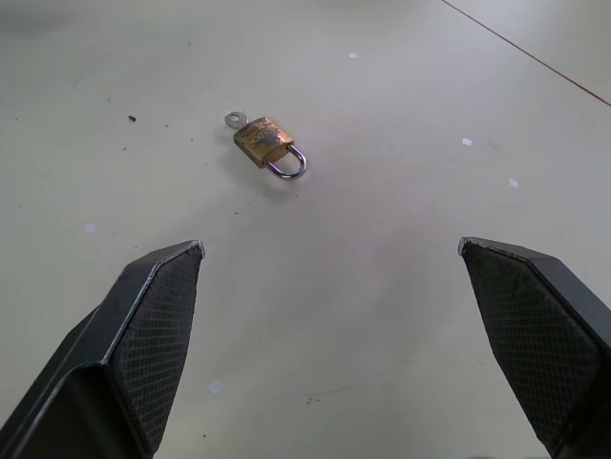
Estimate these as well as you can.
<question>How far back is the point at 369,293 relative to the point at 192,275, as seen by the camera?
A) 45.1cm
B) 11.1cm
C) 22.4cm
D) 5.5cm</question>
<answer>D) 5.5cm</answer>
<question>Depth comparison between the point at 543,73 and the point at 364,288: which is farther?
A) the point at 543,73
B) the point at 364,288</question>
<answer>A) the point at 543,73</answer>
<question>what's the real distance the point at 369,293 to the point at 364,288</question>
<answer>0.3cm</answer>
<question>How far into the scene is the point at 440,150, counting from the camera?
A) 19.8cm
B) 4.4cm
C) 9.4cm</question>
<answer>A) 19.8cm</answer>
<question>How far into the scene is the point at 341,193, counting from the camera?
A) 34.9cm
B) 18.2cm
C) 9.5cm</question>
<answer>B) 18.2cm</answer>
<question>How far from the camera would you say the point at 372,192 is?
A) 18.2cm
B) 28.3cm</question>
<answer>A) 18.2cm</answer>
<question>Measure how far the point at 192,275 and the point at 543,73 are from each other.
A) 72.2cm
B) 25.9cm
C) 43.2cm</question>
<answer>B) 25.9cm</answer>
